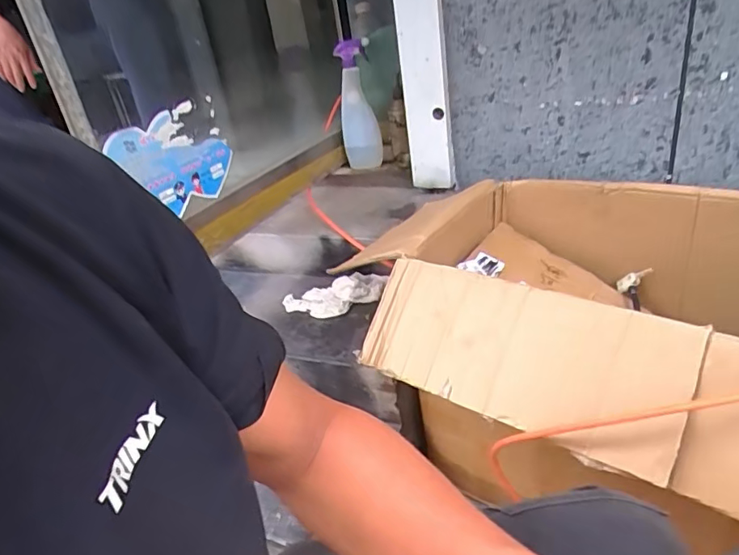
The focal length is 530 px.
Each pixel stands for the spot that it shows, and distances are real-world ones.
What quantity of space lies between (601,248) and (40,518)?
98.2 centimetres

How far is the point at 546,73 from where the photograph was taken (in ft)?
3.309

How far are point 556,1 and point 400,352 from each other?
77.4 centimetres

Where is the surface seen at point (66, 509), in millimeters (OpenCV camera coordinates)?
(-102, 78, 178)

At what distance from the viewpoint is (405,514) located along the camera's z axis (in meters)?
0.349

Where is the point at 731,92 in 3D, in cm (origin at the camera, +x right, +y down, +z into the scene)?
(63.1, -32.2, 92.3)

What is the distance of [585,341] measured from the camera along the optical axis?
627mm

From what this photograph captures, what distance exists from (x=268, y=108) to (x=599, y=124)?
2.742 feet

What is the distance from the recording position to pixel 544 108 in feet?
3.427

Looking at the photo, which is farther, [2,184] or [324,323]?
[324,323]

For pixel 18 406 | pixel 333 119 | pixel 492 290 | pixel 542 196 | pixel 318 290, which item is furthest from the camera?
pixel 333 119

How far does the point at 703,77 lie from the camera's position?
0.925m

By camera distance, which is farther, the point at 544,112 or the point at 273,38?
the point at 273,38

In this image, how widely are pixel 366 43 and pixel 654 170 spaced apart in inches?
26.66

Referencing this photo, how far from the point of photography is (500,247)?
1.012m

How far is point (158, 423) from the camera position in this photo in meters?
0.236

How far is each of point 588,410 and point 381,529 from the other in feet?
1.138

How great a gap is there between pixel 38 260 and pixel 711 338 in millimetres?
606

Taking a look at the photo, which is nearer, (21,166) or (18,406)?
(18,406)

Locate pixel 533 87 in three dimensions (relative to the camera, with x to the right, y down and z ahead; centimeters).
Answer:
(32.1, -37.1, 103.7)

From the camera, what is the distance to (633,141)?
1.021 meters

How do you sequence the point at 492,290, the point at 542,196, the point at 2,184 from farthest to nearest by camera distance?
the point at 542,196 > the point at 492,290 > the point at 2,184

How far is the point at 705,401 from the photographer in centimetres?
51.6
